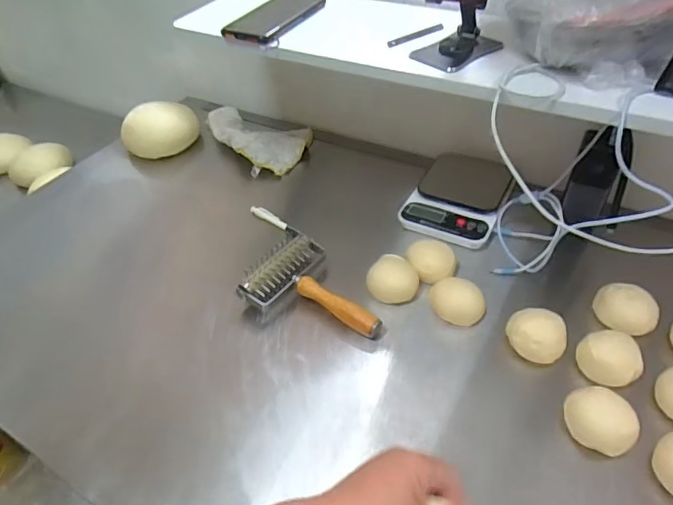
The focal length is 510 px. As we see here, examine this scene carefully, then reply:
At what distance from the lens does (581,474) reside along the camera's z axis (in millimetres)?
502

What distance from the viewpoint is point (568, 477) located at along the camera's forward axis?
499 millimetres

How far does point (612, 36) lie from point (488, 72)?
121 millimetres

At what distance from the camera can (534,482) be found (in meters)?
0.497

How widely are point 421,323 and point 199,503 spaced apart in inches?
12.37

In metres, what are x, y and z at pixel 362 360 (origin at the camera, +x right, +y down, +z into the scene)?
(0.031, 0.126, 0.601)

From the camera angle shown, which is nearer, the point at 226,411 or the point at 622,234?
the point at 226,411

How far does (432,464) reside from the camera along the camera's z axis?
14.35 inches

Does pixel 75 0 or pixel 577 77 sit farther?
pixel 75 0

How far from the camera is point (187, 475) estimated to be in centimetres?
51.1

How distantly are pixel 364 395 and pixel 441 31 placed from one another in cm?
47.9

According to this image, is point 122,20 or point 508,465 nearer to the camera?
point 508,465

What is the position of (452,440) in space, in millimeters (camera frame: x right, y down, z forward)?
(118, 192, 528)

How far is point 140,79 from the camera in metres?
1.544

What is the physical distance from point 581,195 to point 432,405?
382 mm

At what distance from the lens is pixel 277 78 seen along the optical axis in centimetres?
99.1

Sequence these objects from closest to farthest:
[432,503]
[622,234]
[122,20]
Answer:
[432,503]
[622,234]
[122,20]

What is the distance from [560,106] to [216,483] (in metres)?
0.516

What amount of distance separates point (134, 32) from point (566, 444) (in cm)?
149.6

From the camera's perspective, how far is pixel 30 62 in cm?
161.5

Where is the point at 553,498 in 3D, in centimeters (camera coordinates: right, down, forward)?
(20.2, 23.0, 48.4)

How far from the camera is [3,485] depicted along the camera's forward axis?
0.785 m

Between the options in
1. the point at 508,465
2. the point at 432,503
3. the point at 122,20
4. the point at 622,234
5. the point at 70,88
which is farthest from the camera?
the point at 70,88
